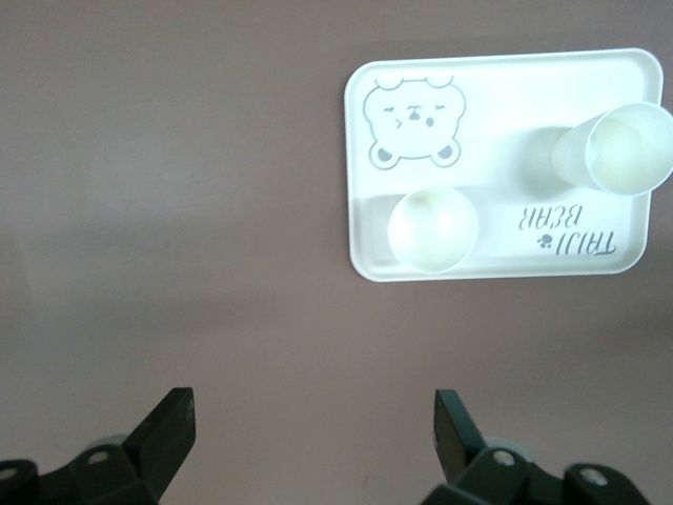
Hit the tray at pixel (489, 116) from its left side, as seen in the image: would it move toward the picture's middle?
no
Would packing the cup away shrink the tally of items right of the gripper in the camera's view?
yes
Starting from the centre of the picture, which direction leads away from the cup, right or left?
left
